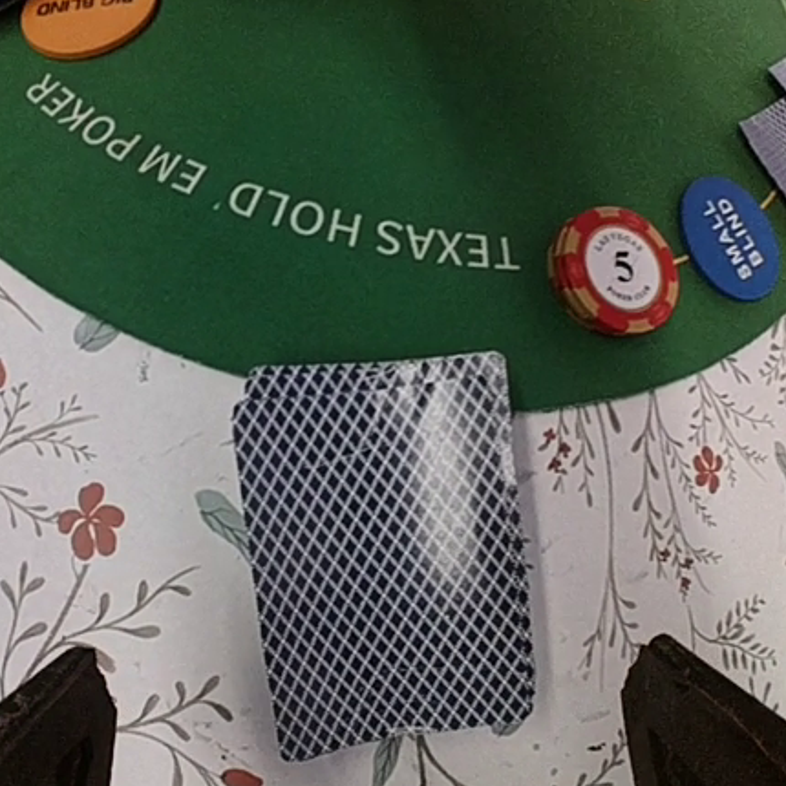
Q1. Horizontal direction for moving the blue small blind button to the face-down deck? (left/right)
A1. Left

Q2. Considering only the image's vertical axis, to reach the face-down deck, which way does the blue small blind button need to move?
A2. Down

